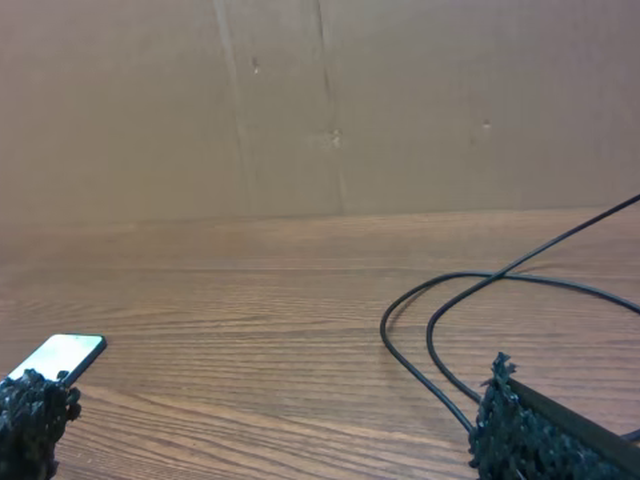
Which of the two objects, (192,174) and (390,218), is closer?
(390,218)

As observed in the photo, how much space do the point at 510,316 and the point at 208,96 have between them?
49.2 centimetres

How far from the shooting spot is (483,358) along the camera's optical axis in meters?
0.360

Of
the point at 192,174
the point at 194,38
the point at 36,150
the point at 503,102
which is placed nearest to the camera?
the point at 503,102

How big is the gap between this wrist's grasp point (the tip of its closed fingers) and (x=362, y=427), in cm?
24.3

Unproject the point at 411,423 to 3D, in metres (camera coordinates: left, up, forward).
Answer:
(-0.063, -0.129, 0.311)

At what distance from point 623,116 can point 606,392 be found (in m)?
0.352

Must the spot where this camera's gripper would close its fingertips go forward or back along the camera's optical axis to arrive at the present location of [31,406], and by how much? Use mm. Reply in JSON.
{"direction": "back", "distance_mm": 17}

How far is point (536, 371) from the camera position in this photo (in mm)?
343

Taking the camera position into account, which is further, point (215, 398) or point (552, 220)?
point (552, 220)

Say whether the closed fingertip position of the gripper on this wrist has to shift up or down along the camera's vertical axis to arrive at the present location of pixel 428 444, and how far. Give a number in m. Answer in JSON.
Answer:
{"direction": "down", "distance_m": 0.101}

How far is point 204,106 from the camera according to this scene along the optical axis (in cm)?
63.8

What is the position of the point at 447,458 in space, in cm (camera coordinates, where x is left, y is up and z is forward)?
(-8.0, -13.9, 28.5)

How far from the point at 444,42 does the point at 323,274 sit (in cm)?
31.2

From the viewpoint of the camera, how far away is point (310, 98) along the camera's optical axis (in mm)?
597

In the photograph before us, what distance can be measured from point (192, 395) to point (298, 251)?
25.7 cm

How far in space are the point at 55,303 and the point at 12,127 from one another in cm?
42.7

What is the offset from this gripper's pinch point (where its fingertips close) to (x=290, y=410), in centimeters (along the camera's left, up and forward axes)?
(1.4, -9.7, 23.9)

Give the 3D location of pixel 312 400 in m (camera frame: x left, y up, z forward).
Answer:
(0.006, -0.126, 0.339)

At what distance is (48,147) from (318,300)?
0.618 m

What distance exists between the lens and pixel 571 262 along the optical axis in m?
0.468

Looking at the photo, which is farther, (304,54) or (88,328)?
(304,54)

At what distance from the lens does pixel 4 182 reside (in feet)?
2.659

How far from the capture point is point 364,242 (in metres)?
0.572

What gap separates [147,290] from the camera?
533 mm

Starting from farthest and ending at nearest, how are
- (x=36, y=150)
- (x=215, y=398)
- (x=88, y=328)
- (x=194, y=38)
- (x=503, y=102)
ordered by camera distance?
(x=36, y=150), (x=194, y=38), (x=503, y=102), (x=88, y=328), (x=215, y=398)

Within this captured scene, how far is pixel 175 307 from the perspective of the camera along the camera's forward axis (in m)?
0.488
